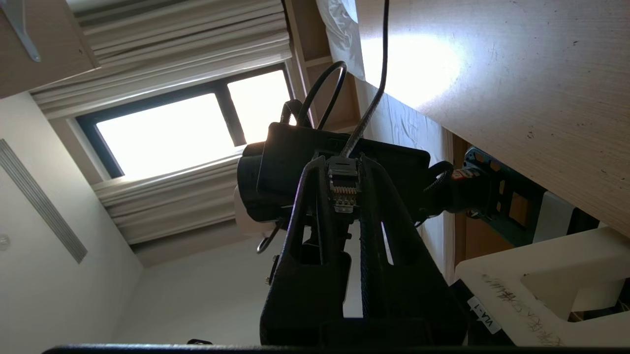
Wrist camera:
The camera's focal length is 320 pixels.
### depth from camera for point 180,214
(Unit: cm) Digits only.
356

### Now determine: point 94,151 or point 410,38, which is farther from the camera?
point 94,151

### Am I right that point 141,254 is closer to the camera than point 535,75, or not? True or false?
false

### Check whether the distance from the camera to point 575,92 exceeds 90 cm. True or false?
false

